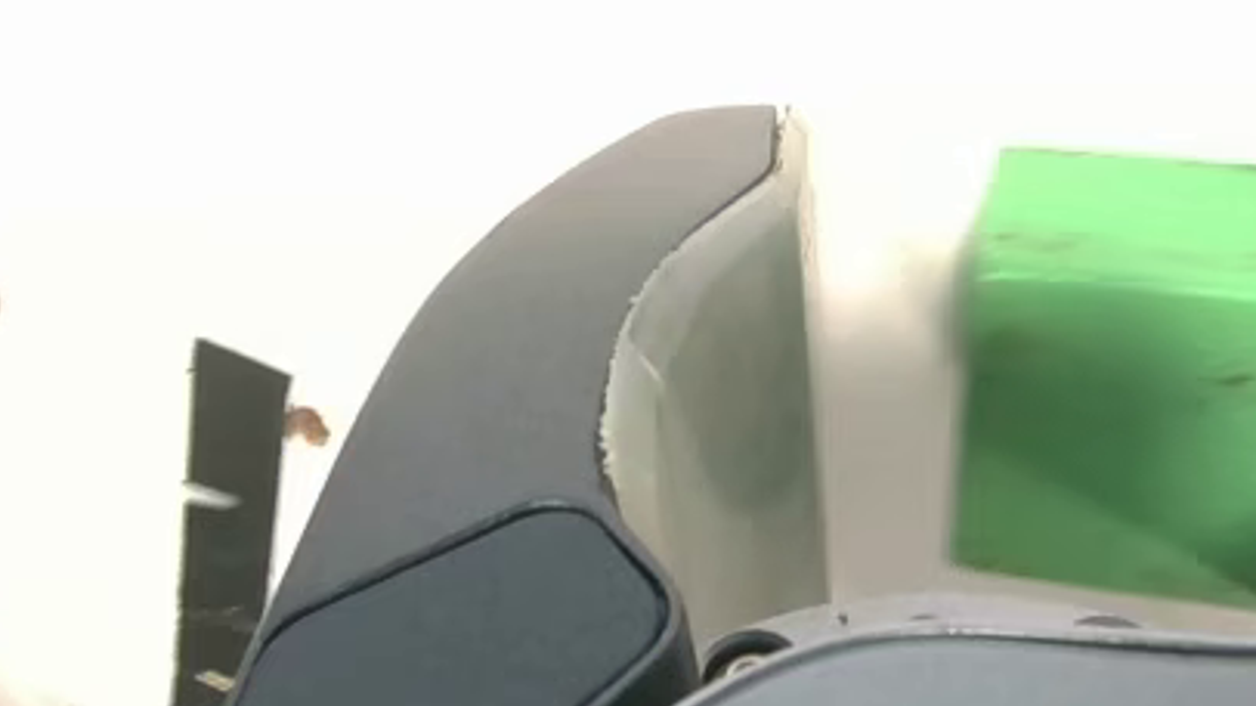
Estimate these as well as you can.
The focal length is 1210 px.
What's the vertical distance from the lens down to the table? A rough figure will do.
6 inches
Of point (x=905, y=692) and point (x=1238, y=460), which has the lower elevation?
point (x=1238, y=460)
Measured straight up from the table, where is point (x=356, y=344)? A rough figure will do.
0 inches
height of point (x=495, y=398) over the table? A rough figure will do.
4 inches
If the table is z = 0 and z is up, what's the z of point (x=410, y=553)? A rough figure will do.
4 inches
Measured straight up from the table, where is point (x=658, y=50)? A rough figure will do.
0 inches
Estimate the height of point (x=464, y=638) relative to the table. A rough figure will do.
4 inches
